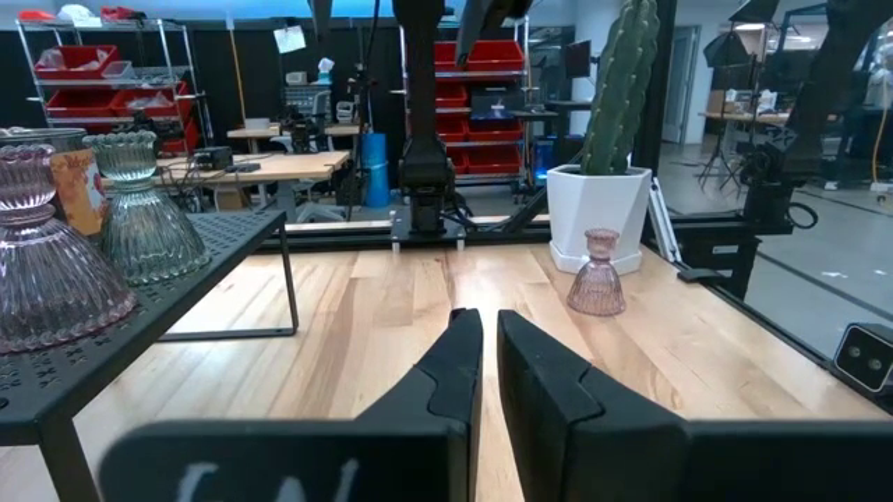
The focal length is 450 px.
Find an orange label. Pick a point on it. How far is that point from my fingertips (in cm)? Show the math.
Where the fingertips would meet: at (492, 334), depth ≈ 11.0 cm
Orange label: at (76, 172), depth ≈ 27.4 cm
Ahead = object depth − fingertip depth = 27.4 − 11.0 = 16.4 cm
Right of the fingertips ≈ -24.0 cm
Down from the fingertips ≈ -7.0 cm
Straight-line distance = √(ahead² + right² + down²) = √(16.4² + (-24.0)² + (-7.0)²) = 29.9 cm
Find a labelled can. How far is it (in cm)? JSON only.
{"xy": [78, 201], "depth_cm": 28.5}
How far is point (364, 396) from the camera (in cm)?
39.2
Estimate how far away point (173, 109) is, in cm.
354.1
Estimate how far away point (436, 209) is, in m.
0.75
